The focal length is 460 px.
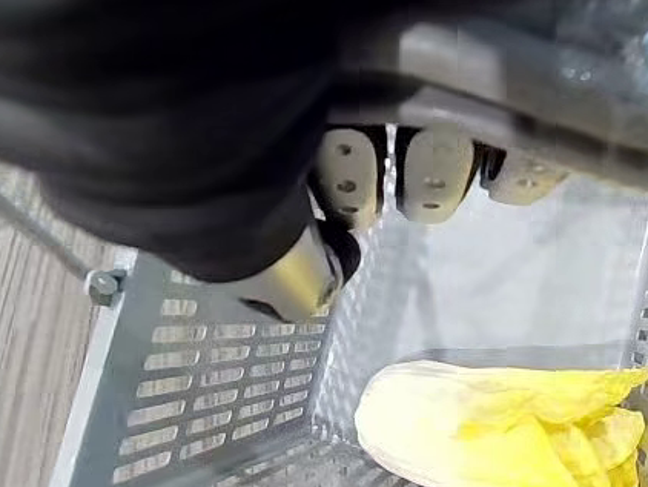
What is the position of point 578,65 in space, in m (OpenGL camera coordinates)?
(0.029, 0.021, -0.052)

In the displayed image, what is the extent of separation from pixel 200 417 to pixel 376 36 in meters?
0.276

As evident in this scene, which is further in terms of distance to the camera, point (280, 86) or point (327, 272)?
point (327, 272)

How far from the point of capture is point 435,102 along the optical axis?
63 millimetres

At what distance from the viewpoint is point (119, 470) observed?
0.248 metres

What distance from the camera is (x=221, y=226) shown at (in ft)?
0.220

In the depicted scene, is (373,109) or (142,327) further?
(142,327)

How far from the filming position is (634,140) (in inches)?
2.06

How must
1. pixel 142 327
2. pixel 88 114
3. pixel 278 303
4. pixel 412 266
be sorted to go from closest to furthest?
pixel 88 114 < pixel 278 303 < pixel 142 327 < pixel 412 266

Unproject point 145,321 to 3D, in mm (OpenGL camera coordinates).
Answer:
(-90, -40, -241)

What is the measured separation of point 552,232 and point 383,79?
12.09 inches

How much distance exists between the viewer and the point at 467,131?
6.4 centimetres

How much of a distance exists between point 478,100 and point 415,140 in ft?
0.084

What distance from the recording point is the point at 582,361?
1.002ft

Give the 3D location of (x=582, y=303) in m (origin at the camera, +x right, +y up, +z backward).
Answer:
(0.178, -0.041, -0.311)

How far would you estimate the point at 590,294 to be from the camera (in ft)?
1.016

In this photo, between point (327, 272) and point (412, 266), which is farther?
point (412, 266)

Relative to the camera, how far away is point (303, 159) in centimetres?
6.8

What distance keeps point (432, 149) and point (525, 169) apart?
22 millimetres

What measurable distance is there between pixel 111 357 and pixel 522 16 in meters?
0.231

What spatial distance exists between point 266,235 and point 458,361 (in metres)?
0.304

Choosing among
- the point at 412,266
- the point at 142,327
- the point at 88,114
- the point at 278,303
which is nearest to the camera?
the point at 88,114

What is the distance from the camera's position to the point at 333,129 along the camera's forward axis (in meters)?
0.083
